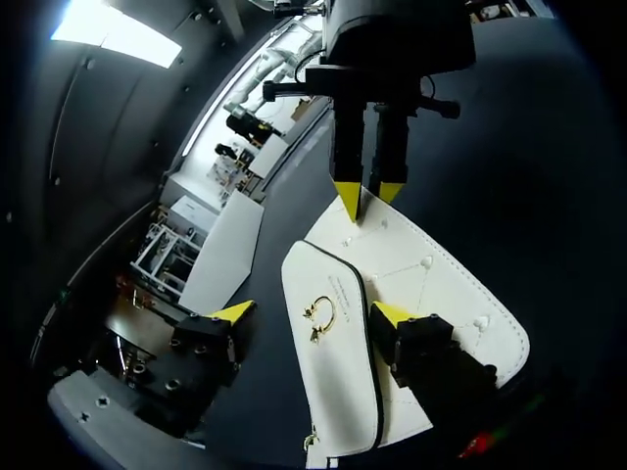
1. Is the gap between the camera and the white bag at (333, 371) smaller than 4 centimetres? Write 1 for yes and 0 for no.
0
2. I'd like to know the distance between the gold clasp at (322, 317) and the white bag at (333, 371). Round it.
Around 4 centimetres.
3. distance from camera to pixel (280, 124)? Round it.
Around 468 centimetres.
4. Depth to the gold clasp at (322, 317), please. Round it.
Around 14 centimetres.
